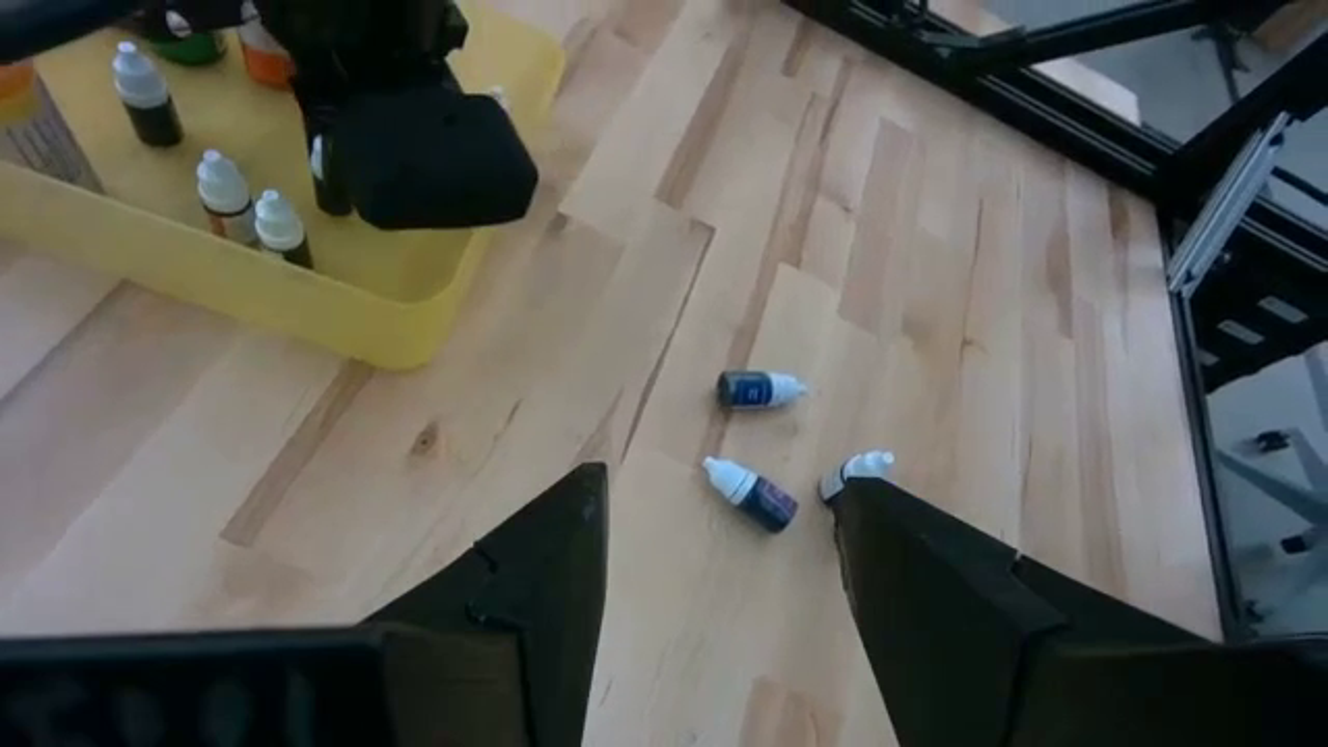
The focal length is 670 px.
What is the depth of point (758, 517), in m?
0.318
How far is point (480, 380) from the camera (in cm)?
31.5
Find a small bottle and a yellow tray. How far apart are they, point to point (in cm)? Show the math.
Small bottle: pixel (750, 490), depth ≈ 31.6 cm
Yellow tray: pixel (370, 308), depth ≈ 25.5 cm
Offset across the image ≈ 17.1 cm
Depth offset = 31.6 - 25.5 = 6.1 cm
Straight-line distance = √(offset across the image² + depth offset²) = √(17.1² + 6.1²) = 18.2 cm
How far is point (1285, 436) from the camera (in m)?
1.863
